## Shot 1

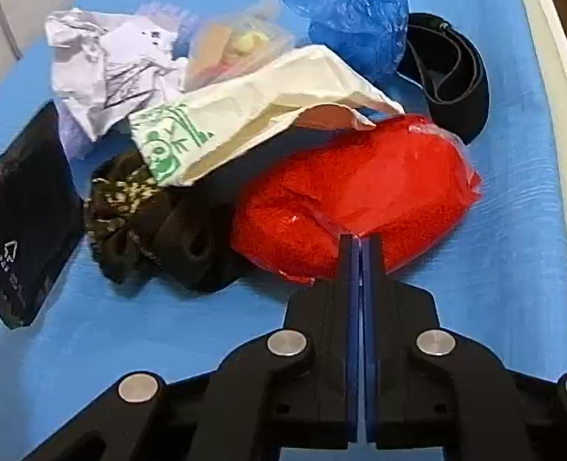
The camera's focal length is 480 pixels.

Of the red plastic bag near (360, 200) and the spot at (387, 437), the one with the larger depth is the red plastic bag near (360, 200).
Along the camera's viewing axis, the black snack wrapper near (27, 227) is 18.0cm out.
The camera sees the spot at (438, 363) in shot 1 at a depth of 7.4cm.
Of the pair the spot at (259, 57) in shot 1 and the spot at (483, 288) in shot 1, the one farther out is the spot at (259, 57) in shot 1.
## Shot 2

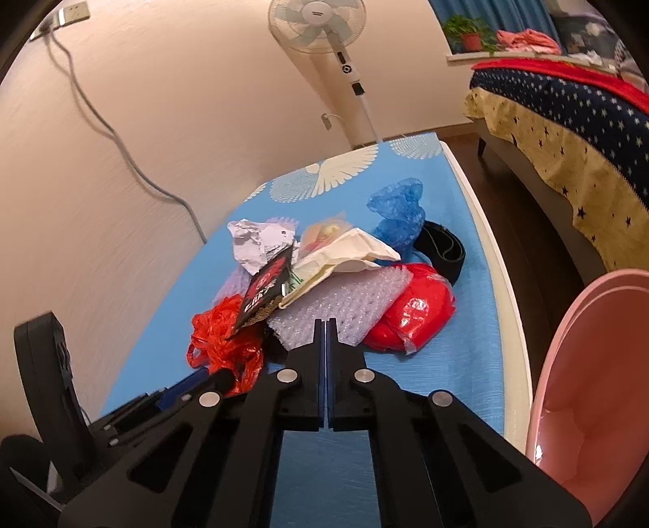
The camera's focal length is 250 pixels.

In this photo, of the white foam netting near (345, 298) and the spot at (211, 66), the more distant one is the spot at (211, 66).
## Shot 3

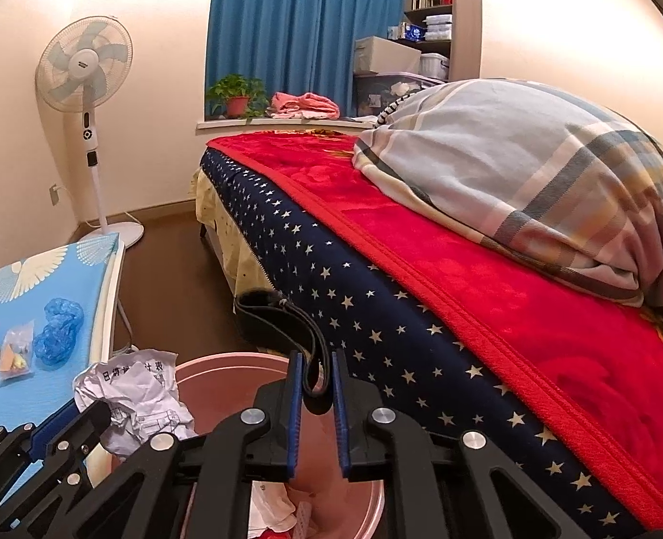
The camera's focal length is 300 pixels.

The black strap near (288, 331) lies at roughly 12.9cm from the camera.
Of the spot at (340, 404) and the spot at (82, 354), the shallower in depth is the spot at (340, 404).
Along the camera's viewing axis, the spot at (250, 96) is 157.9cm out.
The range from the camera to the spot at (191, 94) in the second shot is 41.8cm.
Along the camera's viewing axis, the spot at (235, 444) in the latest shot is 6.1cm out.
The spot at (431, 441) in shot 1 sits 7.1cm from the camera.
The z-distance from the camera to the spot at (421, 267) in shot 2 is 17.8cm.
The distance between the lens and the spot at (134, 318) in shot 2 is 31.2cm.
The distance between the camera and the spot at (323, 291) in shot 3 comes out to 27.3cm.
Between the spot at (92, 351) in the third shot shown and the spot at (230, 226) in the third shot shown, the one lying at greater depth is the spot at (230, 226) in the third shot shown.
